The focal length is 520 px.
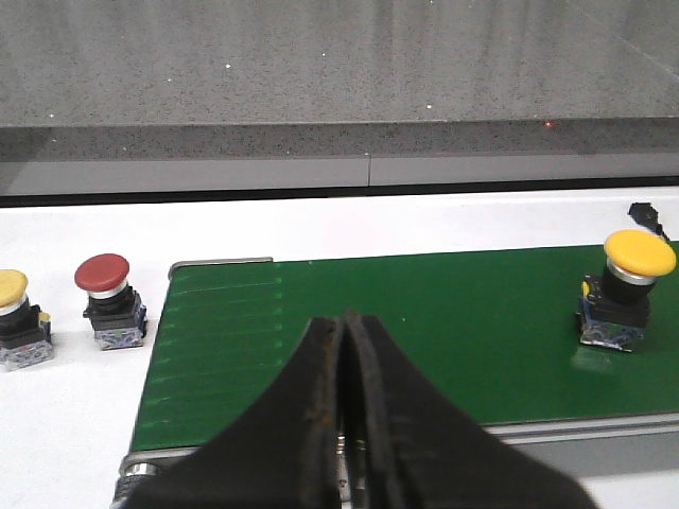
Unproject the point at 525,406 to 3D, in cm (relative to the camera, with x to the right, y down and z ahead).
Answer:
(10.9, 10.3, 30.8)

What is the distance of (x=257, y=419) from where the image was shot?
0.241ft

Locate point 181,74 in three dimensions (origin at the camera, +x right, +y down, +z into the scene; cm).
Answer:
(-18.9, -18.6, 62.4)

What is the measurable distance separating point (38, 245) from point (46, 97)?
0.168 m

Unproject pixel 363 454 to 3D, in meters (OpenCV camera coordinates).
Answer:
(0.004, 0.042, 0.098)

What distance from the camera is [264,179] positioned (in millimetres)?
584

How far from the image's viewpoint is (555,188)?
620 mm

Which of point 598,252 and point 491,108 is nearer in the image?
point 598,252

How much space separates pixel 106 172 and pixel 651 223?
1.904ft

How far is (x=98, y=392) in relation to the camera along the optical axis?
0.394m

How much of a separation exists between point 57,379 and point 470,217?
1.356 ft

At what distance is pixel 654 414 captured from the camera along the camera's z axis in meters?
0.304

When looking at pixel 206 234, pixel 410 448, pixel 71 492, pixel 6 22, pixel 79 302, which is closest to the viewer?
pixel 410 448

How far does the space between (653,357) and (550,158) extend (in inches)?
11.90

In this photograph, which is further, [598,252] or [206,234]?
[206,234]

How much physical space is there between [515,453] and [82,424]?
38.6cm

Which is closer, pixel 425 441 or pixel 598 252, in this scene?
pixel 425 441

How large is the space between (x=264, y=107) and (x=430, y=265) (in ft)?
0.879

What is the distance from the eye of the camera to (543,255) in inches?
16.27

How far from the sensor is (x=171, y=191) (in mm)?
588

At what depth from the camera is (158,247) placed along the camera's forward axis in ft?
1.721

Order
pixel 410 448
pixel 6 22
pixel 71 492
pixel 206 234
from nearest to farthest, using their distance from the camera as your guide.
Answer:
1. pixel 410 448
2. pixel 71 492
3. pixel 206 234
4. pixel 6 22

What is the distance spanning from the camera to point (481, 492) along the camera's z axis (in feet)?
0.185
